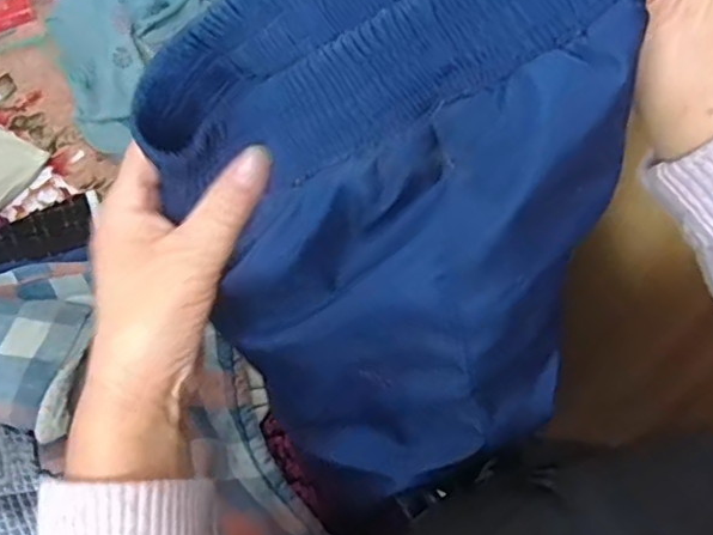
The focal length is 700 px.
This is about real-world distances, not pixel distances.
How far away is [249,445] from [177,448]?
31.5 centimetres

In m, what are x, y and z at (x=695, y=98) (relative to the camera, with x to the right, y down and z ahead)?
(0.126, -0.064, 0.276)

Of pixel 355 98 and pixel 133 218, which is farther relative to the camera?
pixel 133 218

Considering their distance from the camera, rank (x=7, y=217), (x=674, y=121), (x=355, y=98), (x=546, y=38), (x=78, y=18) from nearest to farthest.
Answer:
(x=546, y=38) → (x=355, y=98) → (x=674, y=121) → (x=7, y=217) → (x=78, y=18)

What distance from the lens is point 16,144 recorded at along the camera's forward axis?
0.99 metres

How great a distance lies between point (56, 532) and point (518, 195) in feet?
0.72

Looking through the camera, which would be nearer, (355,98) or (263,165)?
(355,98)

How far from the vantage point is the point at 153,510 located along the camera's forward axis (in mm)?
281

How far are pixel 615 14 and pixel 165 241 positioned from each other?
7.30 inches

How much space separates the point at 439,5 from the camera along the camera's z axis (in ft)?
0.76

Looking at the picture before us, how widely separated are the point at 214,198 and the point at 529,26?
0.459 feet

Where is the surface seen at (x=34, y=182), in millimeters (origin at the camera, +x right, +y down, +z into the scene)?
(-464, -122, 968)

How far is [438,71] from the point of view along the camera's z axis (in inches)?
9.50

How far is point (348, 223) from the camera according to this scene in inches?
10.71

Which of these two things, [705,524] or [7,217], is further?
[7,217]

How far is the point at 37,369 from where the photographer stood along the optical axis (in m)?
0.48

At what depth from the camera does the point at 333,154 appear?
0.874 feet

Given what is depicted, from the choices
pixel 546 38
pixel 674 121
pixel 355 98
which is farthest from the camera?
pixel 674 121

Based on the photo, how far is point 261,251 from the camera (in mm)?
292

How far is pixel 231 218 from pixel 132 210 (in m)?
0.04

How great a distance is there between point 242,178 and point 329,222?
4.7cm

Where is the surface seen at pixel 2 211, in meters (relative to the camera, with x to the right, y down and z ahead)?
(-0.496, -0.079, 0.940)

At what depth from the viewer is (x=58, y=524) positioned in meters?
0.28
